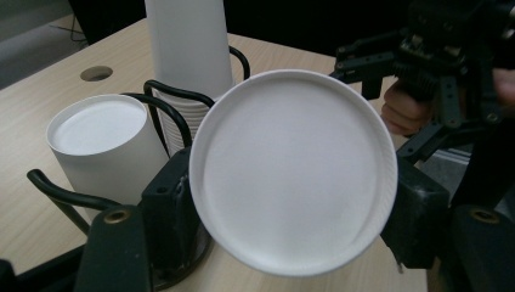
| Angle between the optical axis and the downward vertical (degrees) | 44 |
